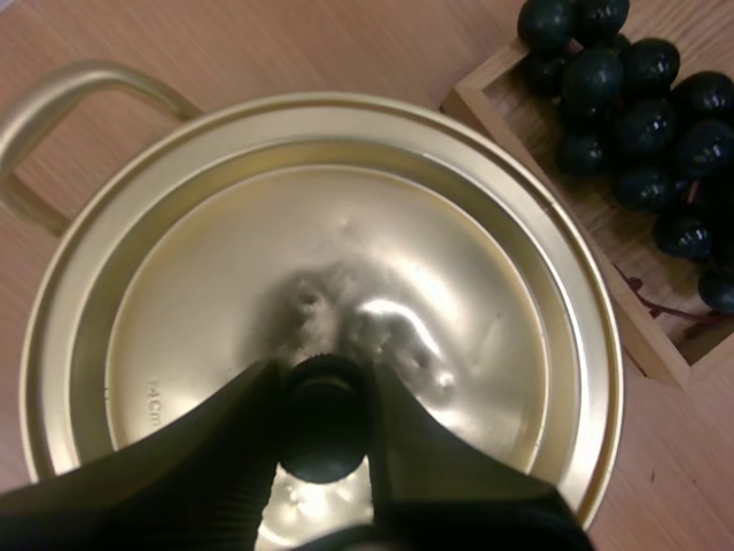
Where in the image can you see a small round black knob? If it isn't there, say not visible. column 323, row 418
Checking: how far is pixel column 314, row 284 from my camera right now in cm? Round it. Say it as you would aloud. Thirteen centimetres
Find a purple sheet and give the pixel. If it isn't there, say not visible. not visible
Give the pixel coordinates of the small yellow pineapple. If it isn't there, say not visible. not visible
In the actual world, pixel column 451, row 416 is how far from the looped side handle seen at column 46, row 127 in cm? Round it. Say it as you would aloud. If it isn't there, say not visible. Thirteen centimetres
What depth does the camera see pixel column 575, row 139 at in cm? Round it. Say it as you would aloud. Seventeen centimetres
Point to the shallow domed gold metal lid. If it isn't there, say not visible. column 344, row 251
